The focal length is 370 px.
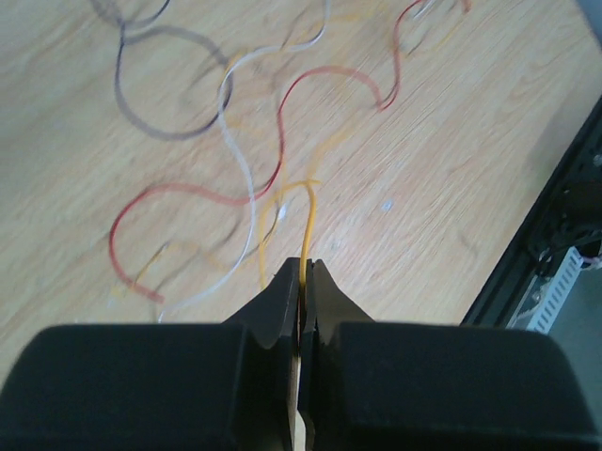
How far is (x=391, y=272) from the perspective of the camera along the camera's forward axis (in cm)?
38.5

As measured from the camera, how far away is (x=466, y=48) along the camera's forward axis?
1.407 ft

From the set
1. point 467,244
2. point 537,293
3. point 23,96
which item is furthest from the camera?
point 537,293

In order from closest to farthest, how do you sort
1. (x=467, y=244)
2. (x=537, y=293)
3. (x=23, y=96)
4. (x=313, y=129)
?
(x=23, y=96) → (x=313, y=129) → (x=467, y=244) → (x=537, y=293)

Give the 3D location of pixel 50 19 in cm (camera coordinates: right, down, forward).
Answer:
(-18.1, -14.9, 26.3)

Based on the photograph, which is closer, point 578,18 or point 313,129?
point 313,129

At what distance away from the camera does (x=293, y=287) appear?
0.353 feet

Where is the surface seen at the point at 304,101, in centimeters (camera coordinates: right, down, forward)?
(0.3, -11.7, 34.4)

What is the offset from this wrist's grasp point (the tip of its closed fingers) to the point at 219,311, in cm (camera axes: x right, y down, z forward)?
(-6.3, 5.4, 16.2)

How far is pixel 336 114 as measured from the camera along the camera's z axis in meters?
0.358

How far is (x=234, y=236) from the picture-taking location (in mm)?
317

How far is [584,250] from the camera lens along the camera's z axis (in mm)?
497

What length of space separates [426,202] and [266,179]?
7.29 inches

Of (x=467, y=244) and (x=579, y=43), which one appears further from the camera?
(x=579, y=43)

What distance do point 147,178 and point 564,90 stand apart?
1.815 ft

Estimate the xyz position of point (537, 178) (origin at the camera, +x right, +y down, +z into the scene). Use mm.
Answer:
(312, -63, 482)

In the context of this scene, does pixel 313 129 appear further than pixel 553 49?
No

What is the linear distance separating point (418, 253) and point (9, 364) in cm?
36.6

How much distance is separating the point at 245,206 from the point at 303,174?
6.3 centimetres

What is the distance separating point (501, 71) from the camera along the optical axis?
0.454m

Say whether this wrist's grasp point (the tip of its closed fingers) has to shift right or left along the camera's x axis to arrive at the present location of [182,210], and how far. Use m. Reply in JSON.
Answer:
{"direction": "left", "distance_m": 0.090}

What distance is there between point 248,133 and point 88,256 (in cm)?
16.1

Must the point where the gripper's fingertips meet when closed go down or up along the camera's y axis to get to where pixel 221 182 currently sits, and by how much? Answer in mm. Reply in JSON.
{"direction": "up", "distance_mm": 55}

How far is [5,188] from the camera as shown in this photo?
9.91 inches

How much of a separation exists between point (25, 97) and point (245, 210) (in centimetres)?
17.7

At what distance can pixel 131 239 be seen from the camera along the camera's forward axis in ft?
0.932

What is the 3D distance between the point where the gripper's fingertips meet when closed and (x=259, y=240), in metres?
0.179
